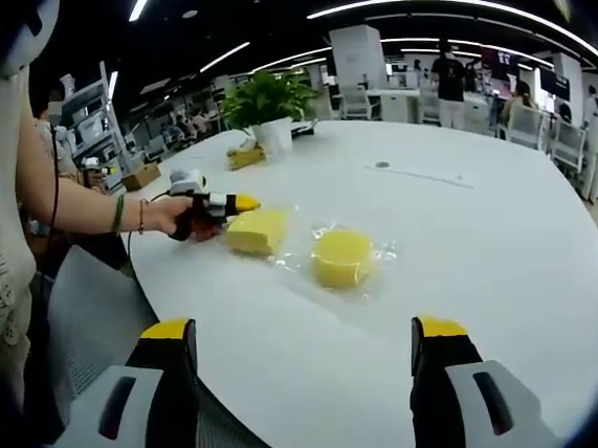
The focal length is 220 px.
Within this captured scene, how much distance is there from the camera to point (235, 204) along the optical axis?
1.333ft

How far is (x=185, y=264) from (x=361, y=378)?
0.351 metres

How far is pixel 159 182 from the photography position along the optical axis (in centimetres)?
94.2

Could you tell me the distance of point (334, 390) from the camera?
0.168m

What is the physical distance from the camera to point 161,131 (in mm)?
4445

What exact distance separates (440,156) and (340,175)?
0.327m

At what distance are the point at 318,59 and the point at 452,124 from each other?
3.818m

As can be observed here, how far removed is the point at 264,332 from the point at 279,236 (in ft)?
0.539

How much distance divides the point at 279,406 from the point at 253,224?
27.4 cm

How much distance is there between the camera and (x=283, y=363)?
0.203 m

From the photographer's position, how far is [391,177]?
1.590 feet

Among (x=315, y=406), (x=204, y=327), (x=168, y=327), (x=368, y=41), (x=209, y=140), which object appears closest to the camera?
(x=168, y=327)

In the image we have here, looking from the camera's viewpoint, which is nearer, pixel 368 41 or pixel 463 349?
pixel 463 349

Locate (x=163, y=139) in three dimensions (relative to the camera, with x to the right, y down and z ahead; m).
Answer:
(-3.388, -2.107, 4.503)

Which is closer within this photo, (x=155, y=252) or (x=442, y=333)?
(x=442, y=333)

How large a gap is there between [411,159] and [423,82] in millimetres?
5464

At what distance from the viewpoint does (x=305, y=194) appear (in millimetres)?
497

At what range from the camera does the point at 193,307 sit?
289mm

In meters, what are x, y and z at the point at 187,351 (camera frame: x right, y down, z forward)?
(-0.048, 0.055, 0.075)

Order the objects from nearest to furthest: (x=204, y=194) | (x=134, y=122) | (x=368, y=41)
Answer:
(x=204, y=194) → (x=368, y=41) → (x=134, y=122)

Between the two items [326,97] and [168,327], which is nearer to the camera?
[168,327]

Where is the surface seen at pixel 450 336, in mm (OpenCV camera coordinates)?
(66, 49, 70)

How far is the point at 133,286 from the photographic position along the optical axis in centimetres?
33.6
